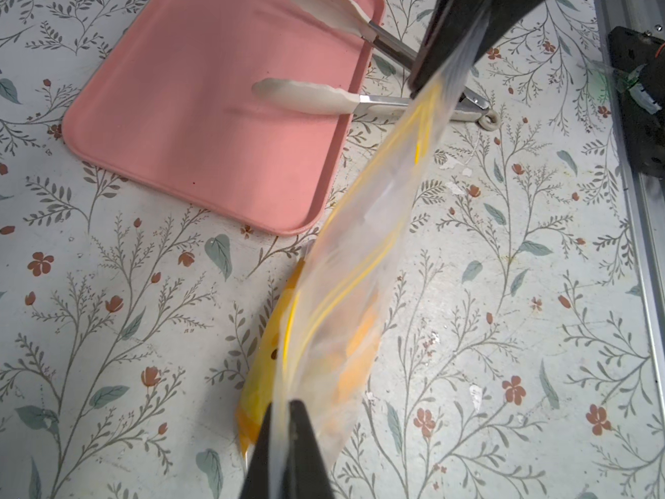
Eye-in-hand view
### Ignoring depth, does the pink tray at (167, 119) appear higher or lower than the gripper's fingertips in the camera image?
higher

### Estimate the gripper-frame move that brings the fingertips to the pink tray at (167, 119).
left 0.100 meters; up 0.032 meters; forward 0.238 meters

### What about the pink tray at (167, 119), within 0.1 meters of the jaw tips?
no

